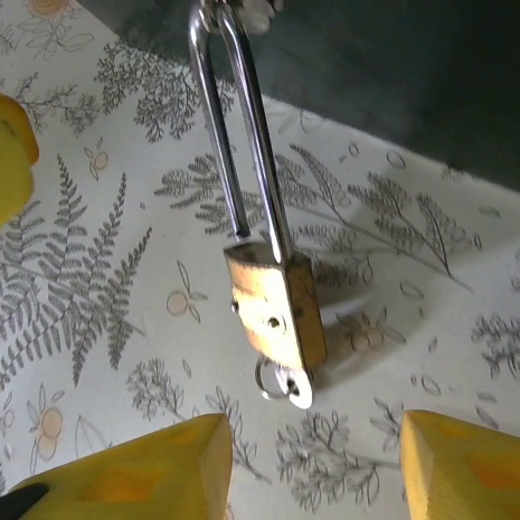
**find the forward offset of the key at (298, 388) from the fingertips along the gripper's axis
Use millimeters.**
23 millimeters

**Measure the sideways offset of the key at (298, 388) from the jaws. Use millimeters.**
4 millimeters left

